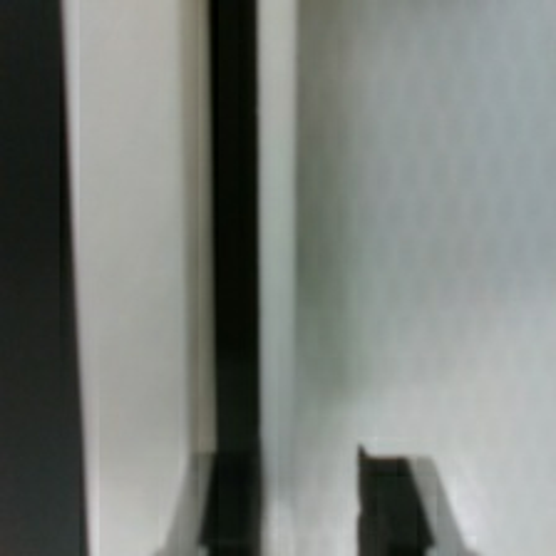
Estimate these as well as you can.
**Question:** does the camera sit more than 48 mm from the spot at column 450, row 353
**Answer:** Yep.

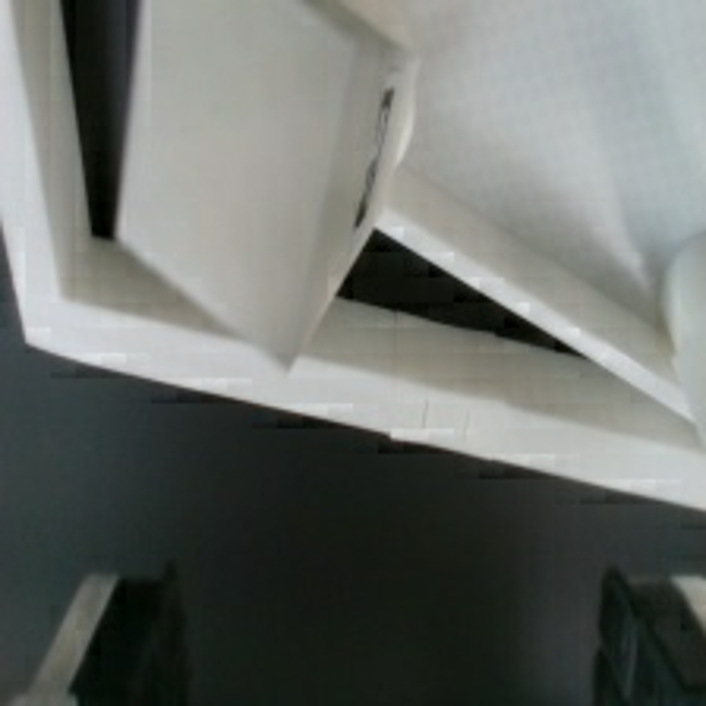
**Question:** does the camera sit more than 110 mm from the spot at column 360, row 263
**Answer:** Yep.

